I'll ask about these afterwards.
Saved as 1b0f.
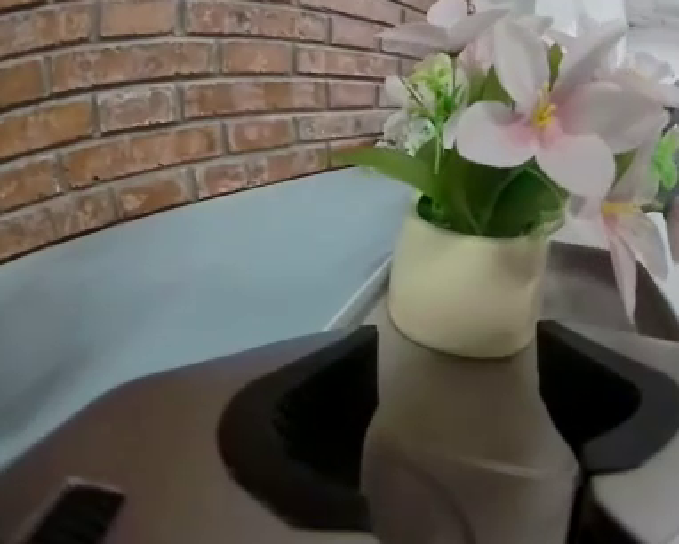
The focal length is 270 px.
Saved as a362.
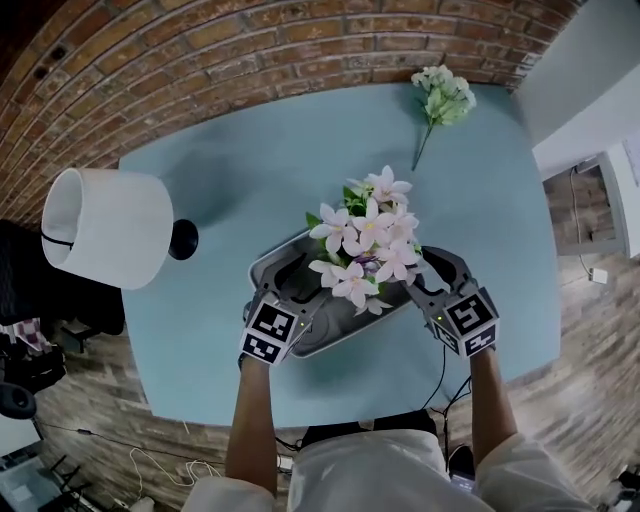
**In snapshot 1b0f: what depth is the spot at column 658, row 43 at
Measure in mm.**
1046 millimetres

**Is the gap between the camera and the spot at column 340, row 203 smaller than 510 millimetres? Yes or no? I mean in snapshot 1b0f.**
yes

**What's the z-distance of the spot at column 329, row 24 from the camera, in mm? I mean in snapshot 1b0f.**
342 millimetres

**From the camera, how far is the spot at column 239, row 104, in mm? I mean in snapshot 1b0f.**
358 millimetres

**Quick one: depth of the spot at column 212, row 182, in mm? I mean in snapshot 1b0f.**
399 millimetres

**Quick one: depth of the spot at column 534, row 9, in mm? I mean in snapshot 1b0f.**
319 millimetres

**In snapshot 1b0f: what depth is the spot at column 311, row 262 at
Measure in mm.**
260 millimetres

